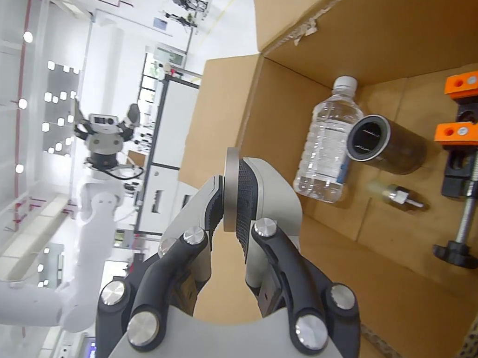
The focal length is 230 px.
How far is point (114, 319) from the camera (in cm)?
7.3
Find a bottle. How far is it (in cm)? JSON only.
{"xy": [324, 162], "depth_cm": 31.8}
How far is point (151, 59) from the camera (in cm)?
543.9
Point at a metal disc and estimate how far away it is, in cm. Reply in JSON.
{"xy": [232, 185], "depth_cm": 12.8}
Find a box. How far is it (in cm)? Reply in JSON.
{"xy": [400, 4], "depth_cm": 17.1}
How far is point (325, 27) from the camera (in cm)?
22.7
